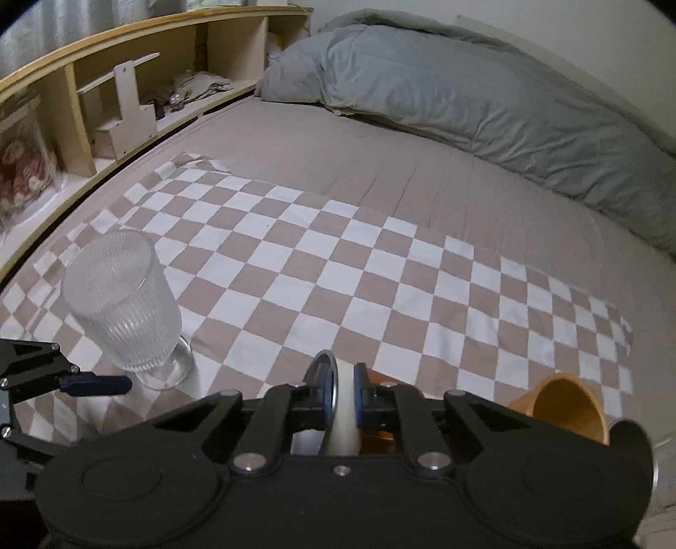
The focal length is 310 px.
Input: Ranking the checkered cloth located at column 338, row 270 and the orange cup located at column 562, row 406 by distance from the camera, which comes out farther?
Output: checkered cloth
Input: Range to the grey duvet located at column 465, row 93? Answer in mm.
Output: 717
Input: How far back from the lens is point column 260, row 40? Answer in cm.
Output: 76.2
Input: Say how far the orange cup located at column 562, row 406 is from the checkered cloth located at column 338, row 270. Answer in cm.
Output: 25.1
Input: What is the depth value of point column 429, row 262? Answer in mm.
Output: 361
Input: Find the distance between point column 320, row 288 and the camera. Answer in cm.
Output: 32.0
